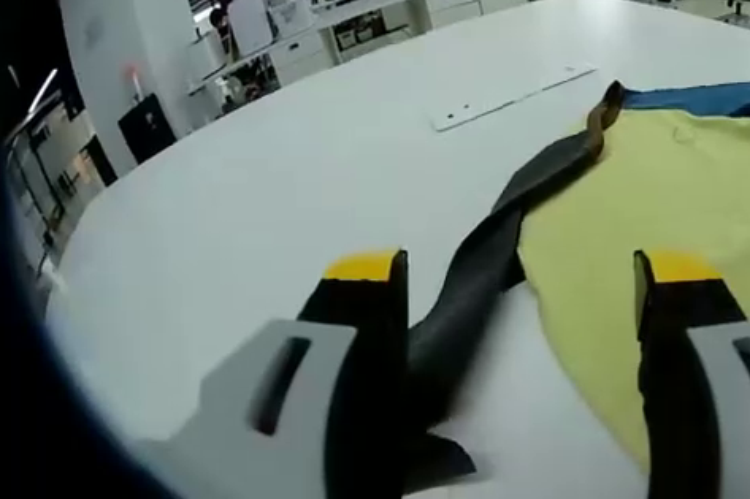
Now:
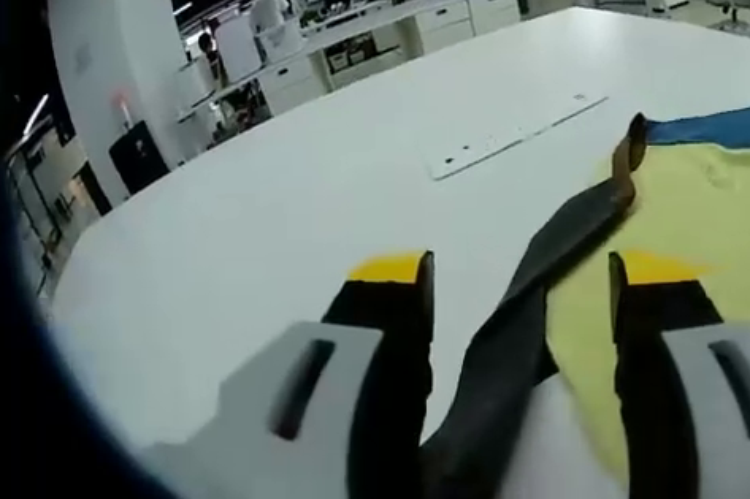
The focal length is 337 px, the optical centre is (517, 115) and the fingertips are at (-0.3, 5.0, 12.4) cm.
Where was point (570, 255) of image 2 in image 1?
[545, 186]
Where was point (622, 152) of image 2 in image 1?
[597, 111]
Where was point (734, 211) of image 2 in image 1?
[693, 164]
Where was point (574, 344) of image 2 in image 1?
[544, 259]
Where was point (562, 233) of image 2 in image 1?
[539, 170]
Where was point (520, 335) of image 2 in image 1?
[497, 243]
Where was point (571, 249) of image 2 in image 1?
[546, 180]
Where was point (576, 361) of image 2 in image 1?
[544, 277]
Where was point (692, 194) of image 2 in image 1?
[658, 149]
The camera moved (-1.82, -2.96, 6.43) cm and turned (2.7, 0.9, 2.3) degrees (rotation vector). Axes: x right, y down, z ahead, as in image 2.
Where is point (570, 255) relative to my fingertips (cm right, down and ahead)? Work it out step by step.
Same point in image 1: (545, 186)
Lens distortion: too large to triangulate
Depth: about 25.8 cm
Right of the camera: about 4.3 cm
Down from the camera: about 11.6 cm
Offset = (right, down, depth) - fingertips = (4.3, 11.6, 25.8) - (-0.3, 5.0, 12.4) = (4.6, 6.6, 13.4) cm
Between the fingers? no
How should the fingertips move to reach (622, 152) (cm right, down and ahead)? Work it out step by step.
Same point in image 1: (597, 111)
Lens distortion: too large to triangulate
Depth: about 35.0 cm
Right of the camera: about 11.3 cm
Down from the camera: about 4.1 cm
Offset = (right, down, depth) - fingertips = (11.3, 4.1, 35.0) - (-0.3, 5.0, 12.4) = (11.6, -0.9, 22.6) cm
Between the fingers? no
